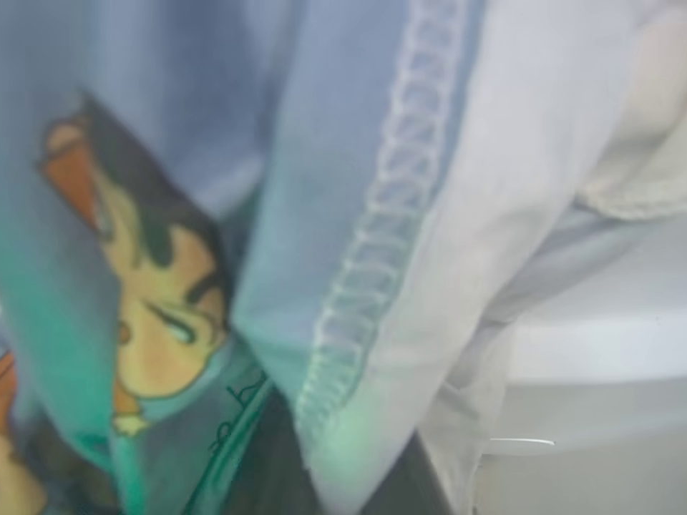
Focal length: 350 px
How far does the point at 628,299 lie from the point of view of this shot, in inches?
It's 4.3 in away.
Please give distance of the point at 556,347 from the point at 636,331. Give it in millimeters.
Close to 26 mm.
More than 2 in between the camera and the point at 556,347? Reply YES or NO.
YES
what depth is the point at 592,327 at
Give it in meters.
Its depth is about 0.117 m.
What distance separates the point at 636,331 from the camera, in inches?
It's roughly 4.5 in from the lens.
